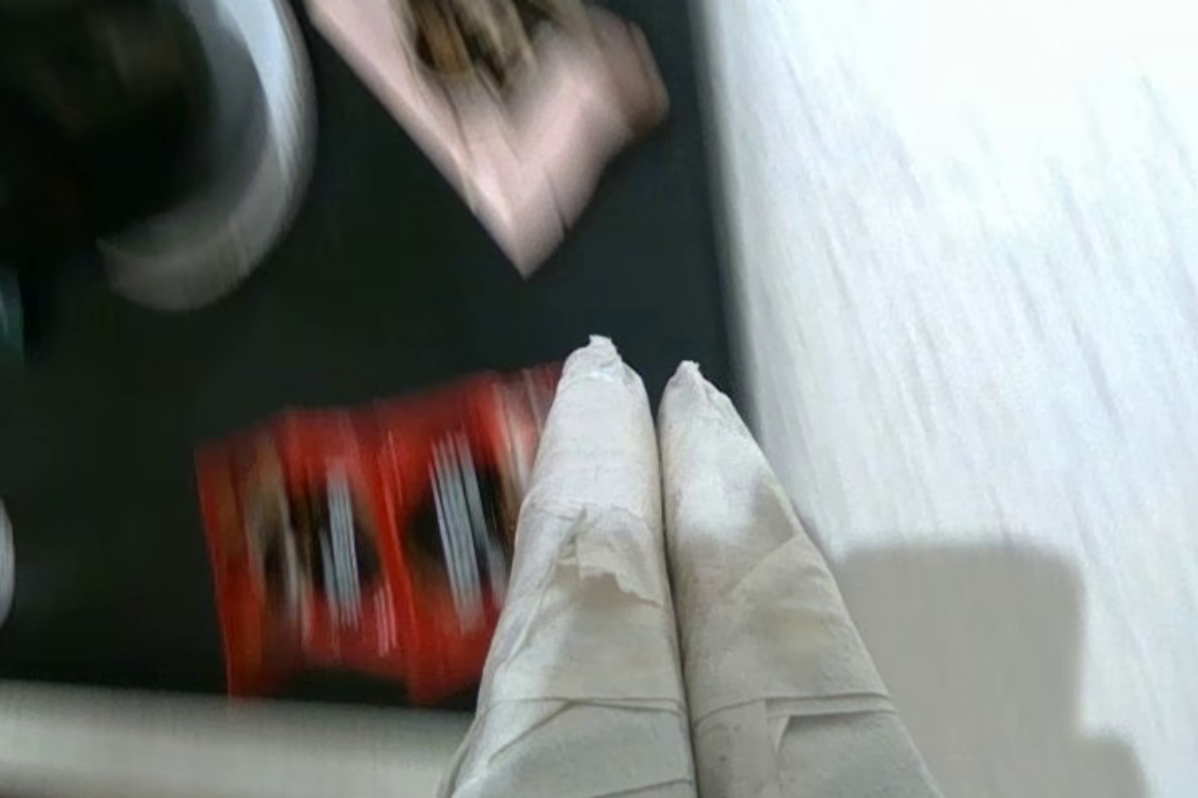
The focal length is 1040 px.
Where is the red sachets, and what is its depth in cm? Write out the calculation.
Pixel: (350, 541)
Opposite edges: (373, 404), (417, 703)
Span in the image = √((417 − 373)² + (703 − 404)²) = 302 px
Actual span ≈ 8.7 cm
Depth = focal length × actual span / span in the image = 1040 × 8.7 / 302 = 30.0 cm
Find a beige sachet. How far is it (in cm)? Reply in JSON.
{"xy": [493, 105], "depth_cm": 24.6}
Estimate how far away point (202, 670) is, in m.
0.346
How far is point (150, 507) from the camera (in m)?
0.342
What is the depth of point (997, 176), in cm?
20.5
